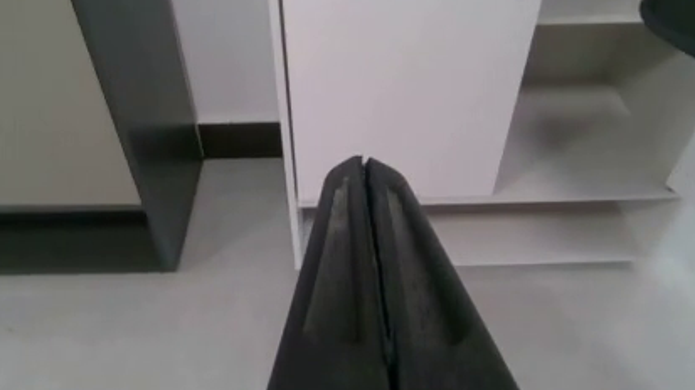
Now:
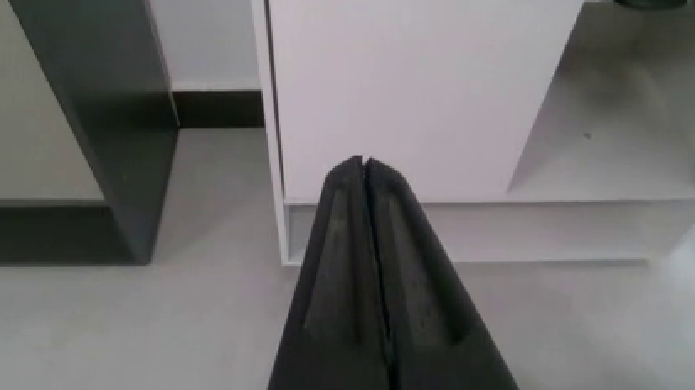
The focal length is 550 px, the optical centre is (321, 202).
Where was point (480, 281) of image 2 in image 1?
[478, 285]
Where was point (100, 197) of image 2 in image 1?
[137, 202]
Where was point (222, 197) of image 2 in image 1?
[242, 216]
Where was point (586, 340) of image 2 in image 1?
[576, 333]
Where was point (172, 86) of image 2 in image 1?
[198, 119]
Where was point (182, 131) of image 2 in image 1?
[206, 162]
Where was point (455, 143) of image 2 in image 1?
[443, 146]
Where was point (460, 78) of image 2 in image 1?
[442, 85]
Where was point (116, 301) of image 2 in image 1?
[146, 303]
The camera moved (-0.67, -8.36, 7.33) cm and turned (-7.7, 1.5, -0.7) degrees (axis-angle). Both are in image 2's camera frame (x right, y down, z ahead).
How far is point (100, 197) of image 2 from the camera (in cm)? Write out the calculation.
In image 1: (137, 202)
Lens distortion: small
Without the rotation = (137, 202) rotated by (7.7, -1.5, 0.7) degrees = (119, 125)
Shift in y = 125 - 197 = -72 px
Pixels from centre = 125 - 202 = -77 px
Depth = (focal length * move down - pixels from centre * move ahead) / shift = (550 * (-8.36) - (-77) * 7.33) / (-72) = (-4598 - (-564.41)) / (-72) = -4033.59 / (-72) = 56.0 cm
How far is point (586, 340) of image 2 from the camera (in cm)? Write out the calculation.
In image 1: (576, 333)
Lens distortion: small
Without the rotation = (576, 333) rotated by (7.7, -1.5, 0.7) degrees = (552, 259)
Shift in y = 259 - 340 = -81 px
Pixels from centre = 259 - 202 = 57 px
Depth = (focal length * move down - pixels from centre * move ahead) / shift = (550 * (-8.36) - 57 * 7.33) / (-81) = (-4598 - 417.81) / (-81) = -5015.81 / (-81) = 61.9 cm
